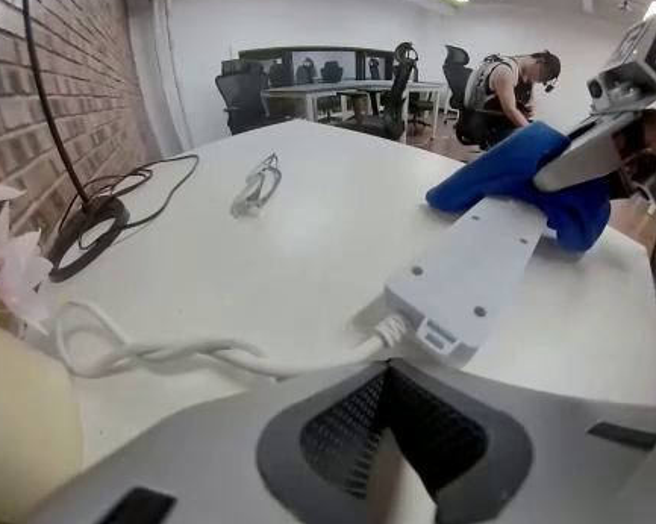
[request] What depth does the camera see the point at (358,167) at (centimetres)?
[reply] Its depth is about 29.7 cm.
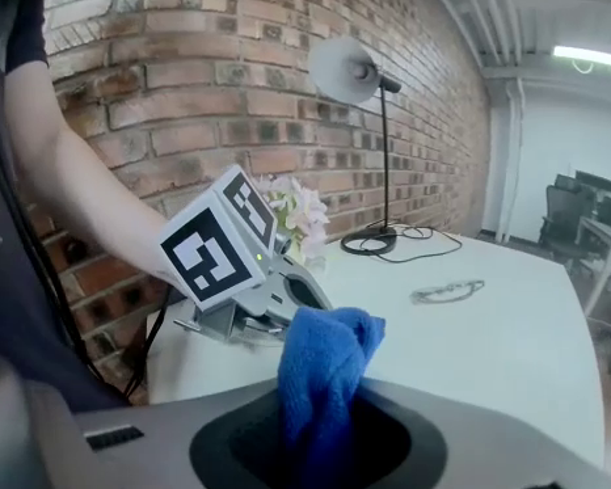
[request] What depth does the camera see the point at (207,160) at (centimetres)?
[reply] Its depth is about 34.3 cm.
